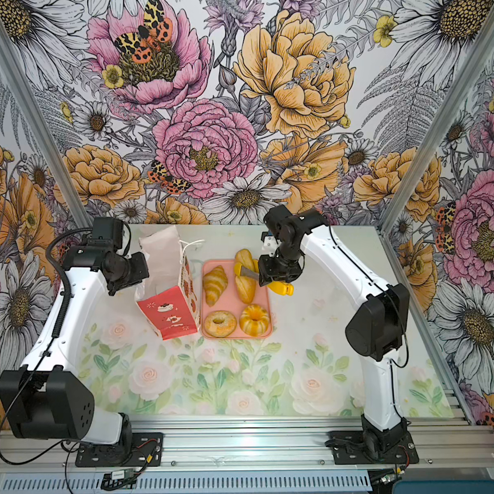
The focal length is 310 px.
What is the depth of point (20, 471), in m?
0.726
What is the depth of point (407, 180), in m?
1.088
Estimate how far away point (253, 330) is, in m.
0.929
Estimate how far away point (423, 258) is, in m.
1.053
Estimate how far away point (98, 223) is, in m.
0.628
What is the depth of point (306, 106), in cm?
91.6
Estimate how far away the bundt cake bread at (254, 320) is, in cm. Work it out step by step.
Endpoints: (254, 303), (254, 337)
Real span ≈ 10.0 cm
Span in pixels = 337 − 303 = 34 px
Distance from the camera = focal length × real span ÷ span in pixels = 310 × 10.0 ÷ 34 = 91.2 cm
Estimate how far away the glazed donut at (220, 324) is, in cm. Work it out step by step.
Endpoints: (203, 324), (236, 324)
Real span ≈ 9.7 cm
Span in pixels = 236 − 203 = 33 px
Distance from the camera = focal length × real span ÷ span in pixels = 310 × 9.7 ÷ 33 = 91.1 cm
